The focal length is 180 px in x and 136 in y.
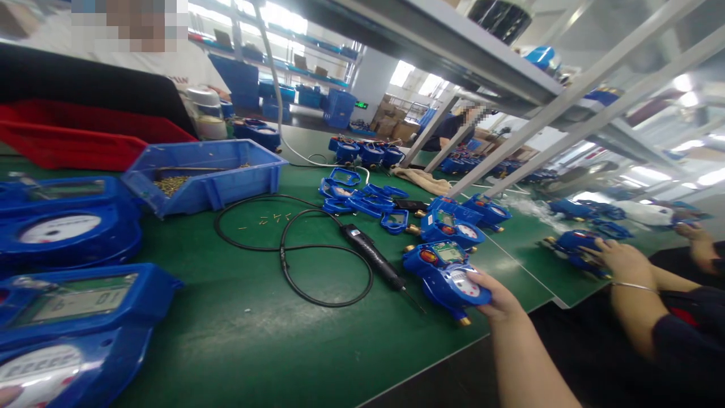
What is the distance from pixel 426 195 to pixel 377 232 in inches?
15.50

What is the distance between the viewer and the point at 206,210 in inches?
14.85

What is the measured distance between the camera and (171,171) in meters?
0.395

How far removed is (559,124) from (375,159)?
562mm

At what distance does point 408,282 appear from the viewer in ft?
1.204

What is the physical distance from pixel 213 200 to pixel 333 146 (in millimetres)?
505

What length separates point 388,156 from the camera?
85.1 cm

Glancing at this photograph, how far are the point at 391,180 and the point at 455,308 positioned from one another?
0.597m

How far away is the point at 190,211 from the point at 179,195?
0.219 feet

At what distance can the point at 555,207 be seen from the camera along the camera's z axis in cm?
111.2

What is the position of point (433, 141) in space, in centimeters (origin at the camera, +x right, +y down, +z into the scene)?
(75.0, -79.7, 170.7)

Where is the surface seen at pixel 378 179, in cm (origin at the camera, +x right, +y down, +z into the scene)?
(10.1, -13.9, 76.3)

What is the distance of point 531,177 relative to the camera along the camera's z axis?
4.818 ft

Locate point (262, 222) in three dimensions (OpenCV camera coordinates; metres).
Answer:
(-0.204, 0.052, 0.401)

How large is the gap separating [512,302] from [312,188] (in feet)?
1.950

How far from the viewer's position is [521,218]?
2.856ft

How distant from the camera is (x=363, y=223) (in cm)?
49.5

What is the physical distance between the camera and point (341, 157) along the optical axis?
716mm
